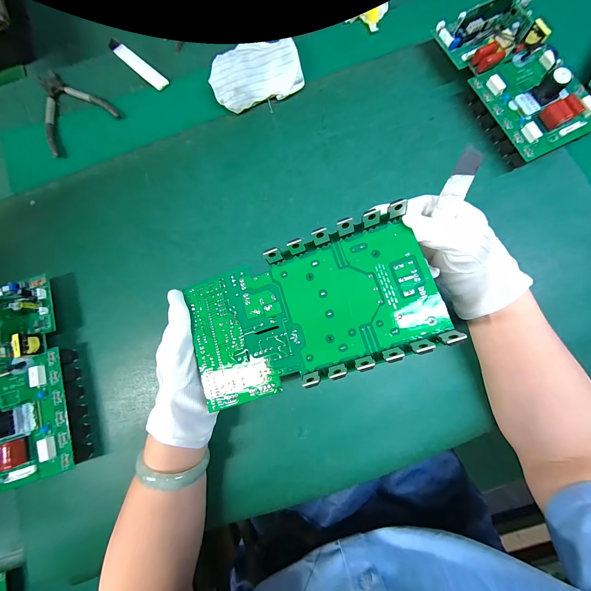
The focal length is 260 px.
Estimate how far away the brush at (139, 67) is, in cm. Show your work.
Edge pixels: (109, 42), (165, 87)
True size parallel to the image plane: about 11.4 cm
Size in pixels = sqrt((165 - 109)^2 + (87 - 42)^2) = 72 px
Depth = focal length * true size / size in pixels = 260 * 11.4 / 72 = 41.2 cm
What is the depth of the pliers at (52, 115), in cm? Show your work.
Edge pixels: (51, 153), (118, 109)
True size parallel to the image plane: about 12.3 cm
Size in pixels = sqrt((118 - 51)^2 + (153 - 109)^2) = 80 px
Depth = focal length * true size / size in pixels = 260 * 12.3 / 80 = 40.0 cm
